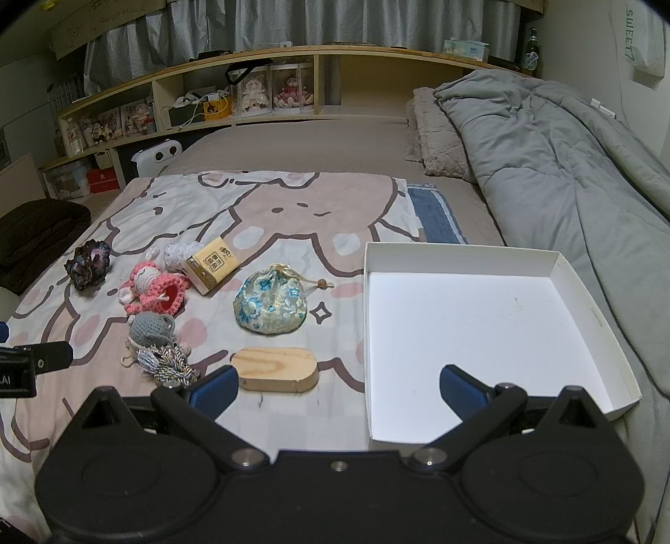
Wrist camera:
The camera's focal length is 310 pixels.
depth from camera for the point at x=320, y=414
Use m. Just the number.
0.287
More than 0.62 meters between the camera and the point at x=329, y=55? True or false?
True
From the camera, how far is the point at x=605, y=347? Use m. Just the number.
0.285
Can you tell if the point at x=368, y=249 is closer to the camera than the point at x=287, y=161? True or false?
True
